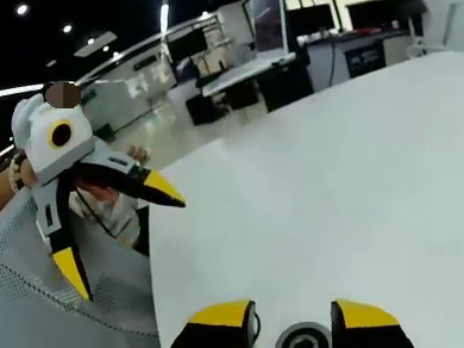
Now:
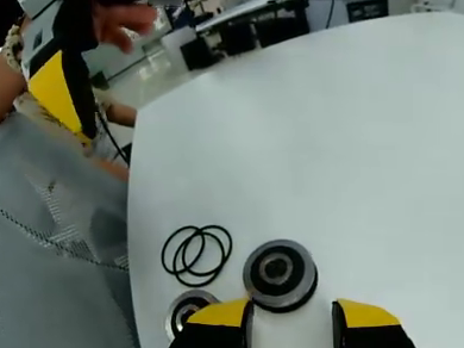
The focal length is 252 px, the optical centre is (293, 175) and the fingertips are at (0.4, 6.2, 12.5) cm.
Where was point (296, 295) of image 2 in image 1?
out of view
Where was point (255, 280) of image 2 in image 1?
out of view
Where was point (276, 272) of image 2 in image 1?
out of view
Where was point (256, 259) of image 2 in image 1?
[286, 339]
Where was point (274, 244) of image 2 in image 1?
[300, 327]
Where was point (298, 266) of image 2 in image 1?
[322, 345]
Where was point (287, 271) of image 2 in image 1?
out of view
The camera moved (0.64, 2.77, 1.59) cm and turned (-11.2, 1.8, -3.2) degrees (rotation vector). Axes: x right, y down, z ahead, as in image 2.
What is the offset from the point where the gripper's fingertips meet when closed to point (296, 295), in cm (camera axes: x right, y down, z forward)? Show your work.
Same point in image 1: out of view, so can't triangulate
Estimated depth ≈ 12.3 cm
Right of the camera ≈ 0.1 cm
Down from the camera ≈ 6.4 cm
Offset = (right, down, depth) − fingertips = (0.1, 6.4, 12.3) − (0.4, 6.2, 12.5) = (-0.3, 0.2, -0.2) cm
Would the fingertips close on that exact spot? yes
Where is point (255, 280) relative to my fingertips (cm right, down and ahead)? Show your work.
Same point in image 1: out of view, so can't triangulate
Estimated depth ≈ 13.2 cm
Right of the camera ≈ -2.2 cm
Down from the camera ≈ 5.9 cm
Offset = (right, down, depth) − fingertips = (-2.2, 5.9, 13.2) − (0.4, 6.2, 12.5) = (-2.6, -0.3, 0.7) cm
Would the fingertips close on that exact spot? maybe
